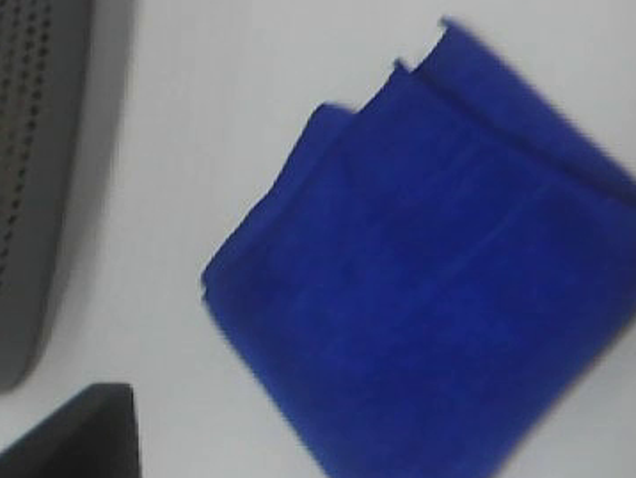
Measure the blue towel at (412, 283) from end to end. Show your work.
True span: about 17.8 cm
Edges: (291, 422), (558, 117)
Span in the image = sqrt((558 - 291)^2 + (422 - 117)^2) = 405 px
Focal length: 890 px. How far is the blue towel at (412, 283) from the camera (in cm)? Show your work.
Distance = focal length * true span / span in the image = 890 * 17.8 / 405 = 39.1 cm
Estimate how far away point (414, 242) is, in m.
0.389
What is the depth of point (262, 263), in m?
0.429
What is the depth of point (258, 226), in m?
0.440
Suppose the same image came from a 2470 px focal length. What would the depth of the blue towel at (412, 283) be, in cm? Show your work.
Distance = focal length * true span / span in the image = 2470 * 17.8 / 405 = 108.6 cm
